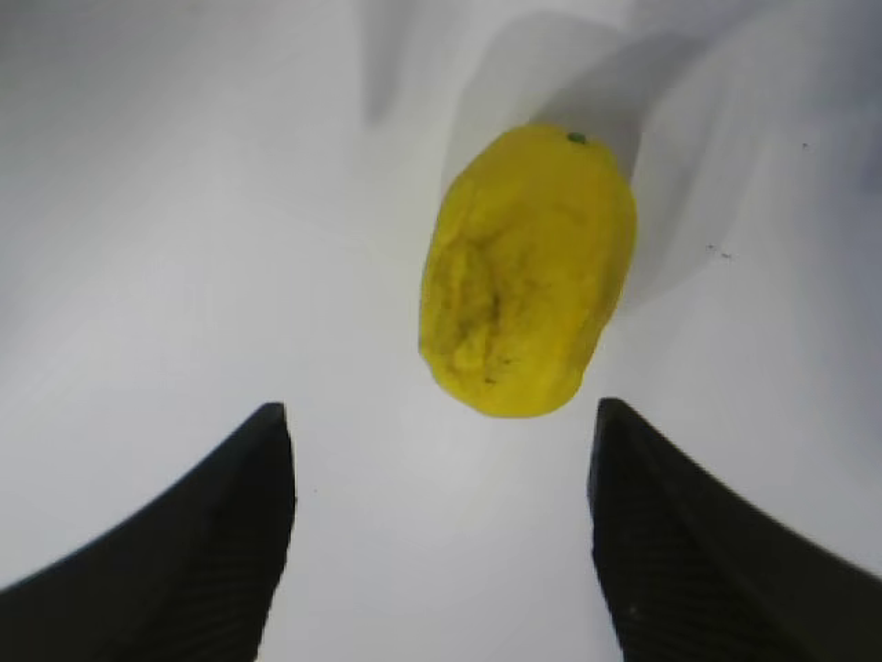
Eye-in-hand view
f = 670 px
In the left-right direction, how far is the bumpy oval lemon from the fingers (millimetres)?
21 right
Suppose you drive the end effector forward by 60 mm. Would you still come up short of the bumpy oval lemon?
no
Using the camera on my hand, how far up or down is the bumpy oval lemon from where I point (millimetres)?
25 up
